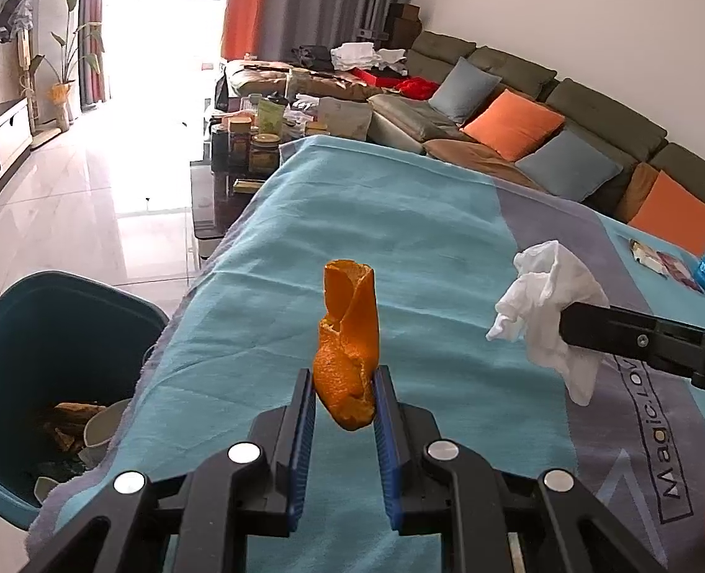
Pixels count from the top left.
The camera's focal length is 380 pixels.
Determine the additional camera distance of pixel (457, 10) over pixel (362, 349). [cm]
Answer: 238.7 cm more distance.
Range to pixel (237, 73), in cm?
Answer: The camera is 223.5 cm from pixel (237, 73).
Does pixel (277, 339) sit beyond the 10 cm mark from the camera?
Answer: yes
